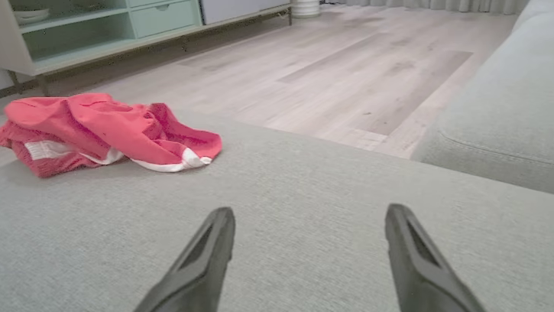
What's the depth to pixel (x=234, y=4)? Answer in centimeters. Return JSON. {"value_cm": 253.8}
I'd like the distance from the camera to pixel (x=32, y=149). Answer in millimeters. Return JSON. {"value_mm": 421}
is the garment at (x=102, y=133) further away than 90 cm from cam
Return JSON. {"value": false}
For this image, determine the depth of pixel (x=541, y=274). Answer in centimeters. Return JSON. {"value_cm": 23.1}
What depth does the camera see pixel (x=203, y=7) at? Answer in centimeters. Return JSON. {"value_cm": 235.6}
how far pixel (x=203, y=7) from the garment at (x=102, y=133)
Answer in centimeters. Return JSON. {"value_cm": 213.7}
